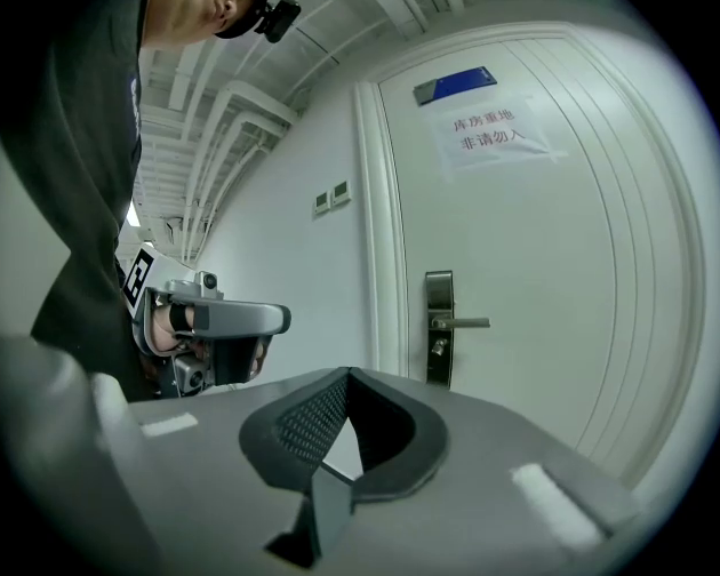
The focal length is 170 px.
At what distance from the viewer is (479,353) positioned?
390mm

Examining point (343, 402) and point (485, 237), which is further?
point (485, 237)

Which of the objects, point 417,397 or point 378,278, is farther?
point 378,278

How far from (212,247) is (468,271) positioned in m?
3.212

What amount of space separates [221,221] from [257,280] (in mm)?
1594

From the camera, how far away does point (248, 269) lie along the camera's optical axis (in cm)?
117.9

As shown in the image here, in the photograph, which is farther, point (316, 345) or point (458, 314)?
point (316, 345)

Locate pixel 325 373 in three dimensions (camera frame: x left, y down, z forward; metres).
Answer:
(0.020, 0.051, 0.095)

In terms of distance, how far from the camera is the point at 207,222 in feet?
6.853

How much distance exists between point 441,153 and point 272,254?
3.147ft

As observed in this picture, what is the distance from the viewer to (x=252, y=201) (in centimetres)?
117.2

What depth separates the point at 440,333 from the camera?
440mm

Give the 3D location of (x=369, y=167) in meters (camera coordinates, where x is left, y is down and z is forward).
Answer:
(-0.035, -0.418, 0.525)

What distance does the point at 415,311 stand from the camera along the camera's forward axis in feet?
1.611

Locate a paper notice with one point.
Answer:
[490,136]

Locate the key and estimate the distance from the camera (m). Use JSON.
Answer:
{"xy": [437, 351], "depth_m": 0.445}

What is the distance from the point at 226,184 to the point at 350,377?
6.672 feet

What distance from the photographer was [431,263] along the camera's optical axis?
0.461 m

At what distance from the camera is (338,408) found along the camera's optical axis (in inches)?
3.54
